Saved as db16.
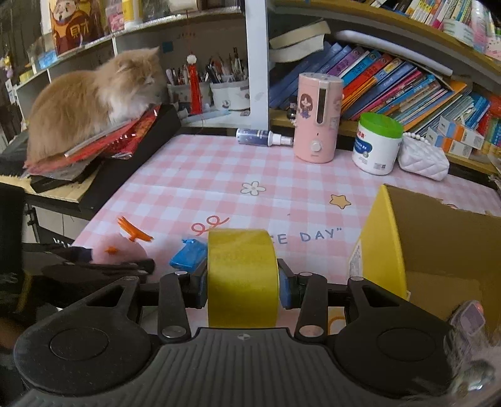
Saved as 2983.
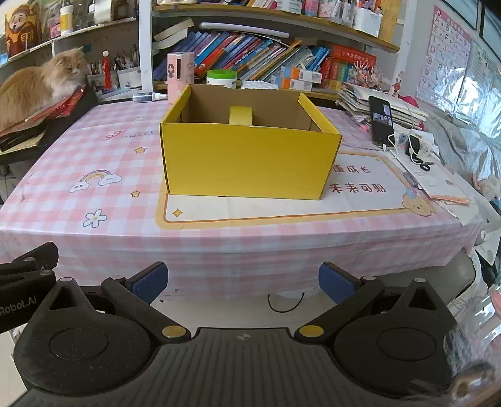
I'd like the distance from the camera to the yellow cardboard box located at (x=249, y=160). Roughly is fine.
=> approximately 30 centimetres
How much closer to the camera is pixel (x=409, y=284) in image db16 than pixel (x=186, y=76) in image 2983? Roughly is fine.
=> 38 centimetres
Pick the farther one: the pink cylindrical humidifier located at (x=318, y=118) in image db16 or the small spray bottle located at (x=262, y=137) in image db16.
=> the small spray bottle
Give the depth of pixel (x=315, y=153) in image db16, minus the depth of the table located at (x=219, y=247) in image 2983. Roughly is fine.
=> 11 centimetres
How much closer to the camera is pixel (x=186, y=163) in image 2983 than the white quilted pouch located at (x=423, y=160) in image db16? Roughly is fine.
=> 6 centimetres
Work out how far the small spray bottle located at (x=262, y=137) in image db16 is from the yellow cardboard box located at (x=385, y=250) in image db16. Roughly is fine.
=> approximately 37 centimetres
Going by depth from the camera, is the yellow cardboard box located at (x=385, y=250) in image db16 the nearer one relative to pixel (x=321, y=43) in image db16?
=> yes
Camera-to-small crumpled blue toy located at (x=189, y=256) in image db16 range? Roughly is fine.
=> approximately 25 centimetres
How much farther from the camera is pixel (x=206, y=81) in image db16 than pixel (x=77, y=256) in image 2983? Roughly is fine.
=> 33 centimetres
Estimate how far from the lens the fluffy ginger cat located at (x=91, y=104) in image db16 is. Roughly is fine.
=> approximately 42 centimetres
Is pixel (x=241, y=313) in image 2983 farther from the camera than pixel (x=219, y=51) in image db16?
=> yes
